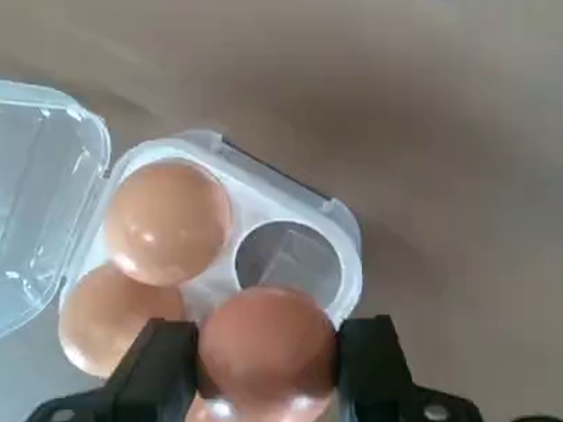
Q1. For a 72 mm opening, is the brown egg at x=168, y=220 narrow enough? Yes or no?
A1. yes

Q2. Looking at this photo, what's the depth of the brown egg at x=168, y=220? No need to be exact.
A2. about 18 cm

